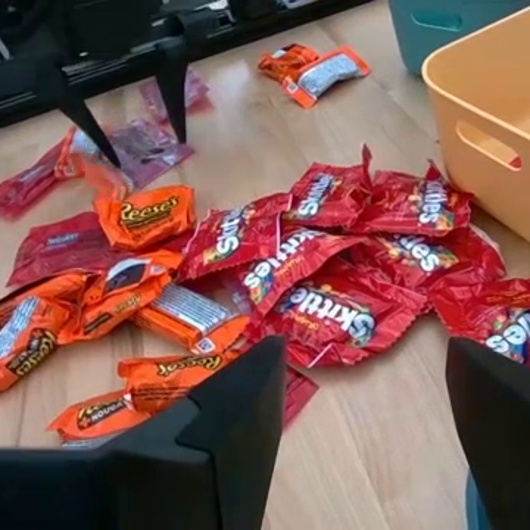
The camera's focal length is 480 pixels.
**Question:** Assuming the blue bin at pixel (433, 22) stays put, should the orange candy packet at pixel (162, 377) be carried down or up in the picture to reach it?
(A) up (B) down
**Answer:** A

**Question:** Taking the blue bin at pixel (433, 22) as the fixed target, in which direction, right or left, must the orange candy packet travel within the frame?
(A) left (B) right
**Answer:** B

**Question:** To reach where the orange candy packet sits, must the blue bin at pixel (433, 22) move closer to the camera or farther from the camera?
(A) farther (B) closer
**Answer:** B

